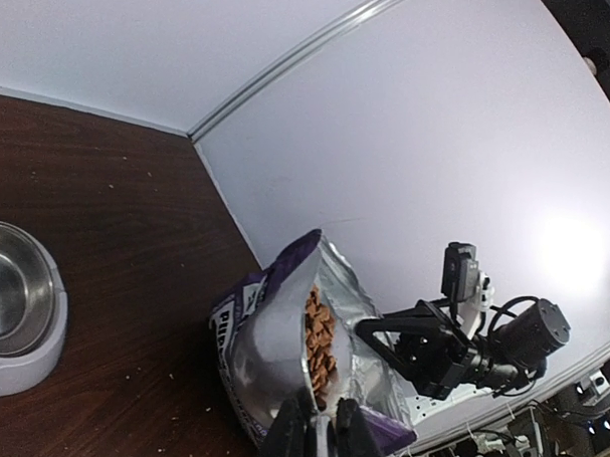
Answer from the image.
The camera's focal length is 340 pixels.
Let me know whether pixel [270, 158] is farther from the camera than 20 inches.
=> yep
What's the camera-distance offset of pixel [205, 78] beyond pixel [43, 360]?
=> Pixel [205, 78] sits 18.1 inches further back.
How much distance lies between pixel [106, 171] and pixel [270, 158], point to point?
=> ~16.3 inches
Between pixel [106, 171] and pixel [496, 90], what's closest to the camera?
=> I'd say pixel [106, 171].
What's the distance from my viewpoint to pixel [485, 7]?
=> Estimated at 24.9 inches.
